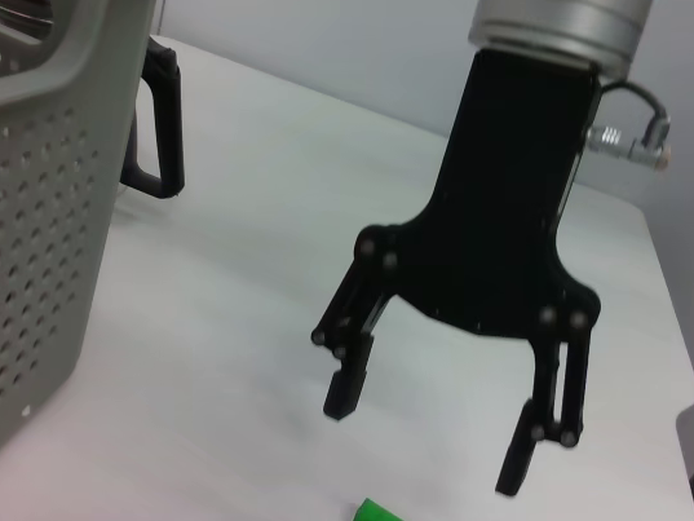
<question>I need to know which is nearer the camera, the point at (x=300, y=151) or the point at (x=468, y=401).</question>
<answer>the point at (x=468, y=401)</answer>
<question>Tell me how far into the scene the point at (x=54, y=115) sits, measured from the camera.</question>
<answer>24.2 cm</answer>
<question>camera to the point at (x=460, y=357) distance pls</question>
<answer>47.0 cm</answer>
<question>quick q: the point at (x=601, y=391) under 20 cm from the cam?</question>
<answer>nope</answer>
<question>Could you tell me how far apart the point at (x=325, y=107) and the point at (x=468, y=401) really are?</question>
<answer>48.4 cm</answer>
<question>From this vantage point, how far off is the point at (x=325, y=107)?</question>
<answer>84.2 cm</answer>
